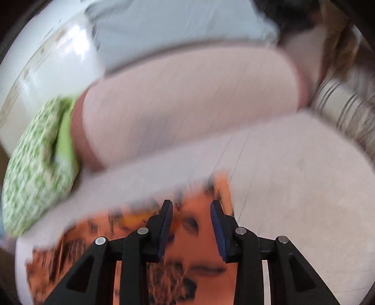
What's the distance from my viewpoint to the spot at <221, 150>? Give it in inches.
10.5 inches
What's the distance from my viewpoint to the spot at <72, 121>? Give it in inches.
11.1 inches
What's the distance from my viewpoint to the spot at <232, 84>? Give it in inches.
10.1 inches
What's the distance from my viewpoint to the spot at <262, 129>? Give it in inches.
11.4 inches
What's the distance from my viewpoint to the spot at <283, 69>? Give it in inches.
9.7 inches
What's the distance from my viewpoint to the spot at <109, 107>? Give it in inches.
10.0 inches
